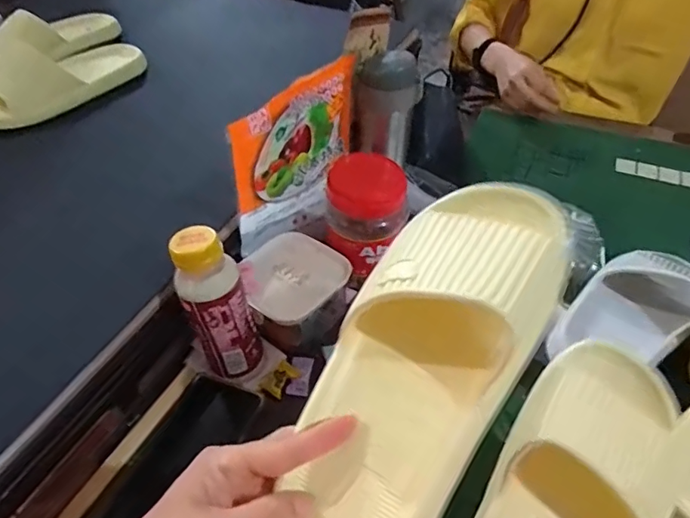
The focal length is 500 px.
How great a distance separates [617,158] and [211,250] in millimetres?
678

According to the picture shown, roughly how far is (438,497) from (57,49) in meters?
0.840

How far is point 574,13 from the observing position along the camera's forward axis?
931 millimetres

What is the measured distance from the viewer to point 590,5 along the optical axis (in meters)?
0.909

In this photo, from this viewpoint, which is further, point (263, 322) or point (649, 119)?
point (649, 119)

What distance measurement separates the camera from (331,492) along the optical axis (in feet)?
0.871

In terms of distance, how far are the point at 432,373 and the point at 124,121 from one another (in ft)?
2.139

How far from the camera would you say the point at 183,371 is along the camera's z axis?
523mm

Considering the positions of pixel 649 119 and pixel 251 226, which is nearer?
pixel 251 226

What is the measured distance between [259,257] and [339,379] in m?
0.294

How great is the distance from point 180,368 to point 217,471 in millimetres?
296

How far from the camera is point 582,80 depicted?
964 mm

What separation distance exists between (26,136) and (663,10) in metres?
1.057

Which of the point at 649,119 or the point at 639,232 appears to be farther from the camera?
the point at 649,119

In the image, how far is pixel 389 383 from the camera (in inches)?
11.22

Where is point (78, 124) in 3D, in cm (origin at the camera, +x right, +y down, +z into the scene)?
(-37.3, -18.8, 70.4)

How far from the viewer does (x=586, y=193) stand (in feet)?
2.448

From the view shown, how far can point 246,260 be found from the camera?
55.2 centimetres

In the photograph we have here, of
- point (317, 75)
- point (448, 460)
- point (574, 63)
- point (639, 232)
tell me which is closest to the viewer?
point (448, 460)

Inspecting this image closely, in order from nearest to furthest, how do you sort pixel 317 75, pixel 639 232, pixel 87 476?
pixel 87 476 < pixel 317 75 < pixel 639 232

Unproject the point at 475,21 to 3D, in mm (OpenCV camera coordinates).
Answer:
(267, -483, 1023)

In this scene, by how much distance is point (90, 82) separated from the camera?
697 millimetres

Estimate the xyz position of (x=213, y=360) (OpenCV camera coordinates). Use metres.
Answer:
(-0.127, 0.098, 0.483)
